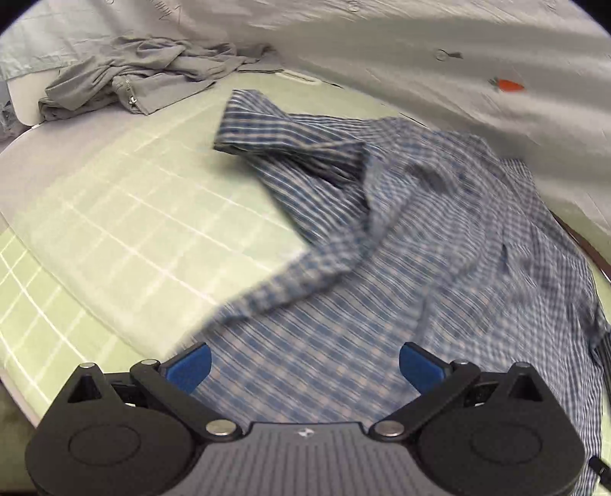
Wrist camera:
the point at (366, 156) depth from viewpoint (centimetres) = 27.1
shirt (x, y) = (439, 267)
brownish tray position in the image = Brownish tray not visible
the point at (145, 111) ↔ the point at (479, 185) distance (centimetres) = 48.1
